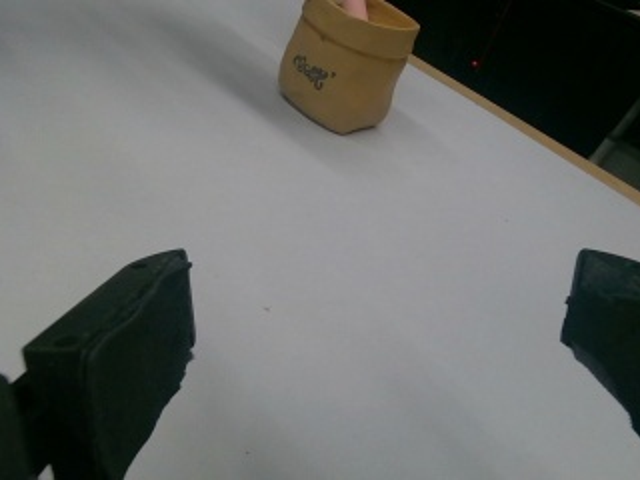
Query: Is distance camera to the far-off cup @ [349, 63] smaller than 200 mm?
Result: No
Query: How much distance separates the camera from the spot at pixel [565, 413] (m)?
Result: Approx. 0.178 m
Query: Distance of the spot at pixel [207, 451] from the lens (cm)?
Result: Approx. 13.5 cm
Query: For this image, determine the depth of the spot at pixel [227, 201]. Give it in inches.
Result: Approx. 8.8 in
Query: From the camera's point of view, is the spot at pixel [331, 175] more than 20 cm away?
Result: Yes
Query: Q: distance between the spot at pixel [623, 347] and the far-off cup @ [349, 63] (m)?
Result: Approx. 0.244 m
